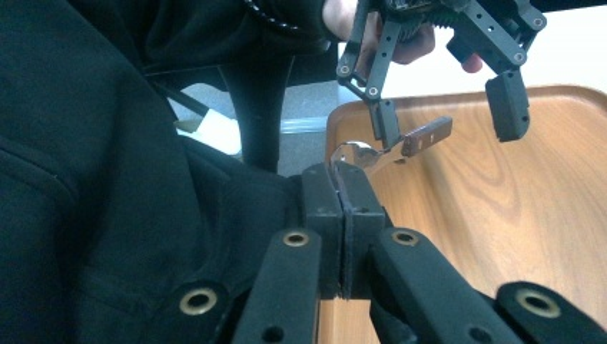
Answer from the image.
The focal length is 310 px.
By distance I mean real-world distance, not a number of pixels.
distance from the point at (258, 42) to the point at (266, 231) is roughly 22.1 cm
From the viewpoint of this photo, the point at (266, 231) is 25.7 cm away.
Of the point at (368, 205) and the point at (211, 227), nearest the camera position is the point at (368, 205).
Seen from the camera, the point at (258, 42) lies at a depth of 35.4 cm.
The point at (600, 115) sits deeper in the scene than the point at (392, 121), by 9.6 cm.
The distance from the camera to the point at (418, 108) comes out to 33.7 cm.
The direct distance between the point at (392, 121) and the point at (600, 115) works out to 24.1 cm.
